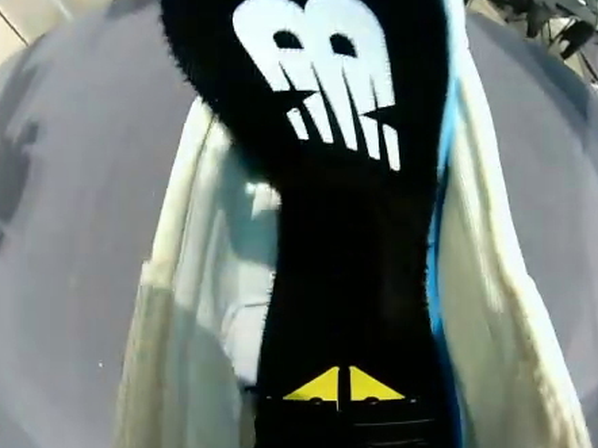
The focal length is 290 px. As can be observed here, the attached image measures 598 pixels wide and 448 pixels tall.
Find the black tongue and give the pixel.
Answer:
(321,133)

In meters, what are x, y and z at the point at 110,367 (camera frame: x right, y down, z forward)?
(-0.121, 0.081, 0.132)

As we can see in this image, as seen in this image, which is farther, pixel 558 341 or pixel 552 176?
pixel 552 176

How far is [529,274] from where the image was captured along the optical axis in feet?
0.421

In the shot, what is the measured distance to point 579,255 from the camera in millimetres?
128

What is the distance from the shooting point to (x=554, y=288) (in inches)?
4.91

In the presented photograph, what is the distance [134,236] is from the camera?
14.8cm

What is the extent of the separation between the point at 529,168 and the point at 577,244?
67mm

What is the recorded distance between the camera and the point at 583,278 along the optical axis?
0.124 metres

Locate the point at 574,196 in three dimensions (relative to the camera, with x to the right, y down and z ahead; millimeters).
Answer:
(200, -29, 138)

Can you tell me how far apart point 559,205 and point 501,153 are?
0.060 m

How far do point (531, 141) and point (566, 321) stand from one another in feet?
0.429

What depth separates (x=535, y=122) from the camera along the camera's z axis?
0.153m

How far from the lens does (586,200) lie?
0.449ft

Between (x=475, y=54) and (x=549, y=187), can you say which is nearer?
(x=549, y=187)

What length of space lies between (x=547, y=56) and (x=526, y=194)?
0.196 meters

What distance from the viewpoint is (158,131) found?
0.162 m
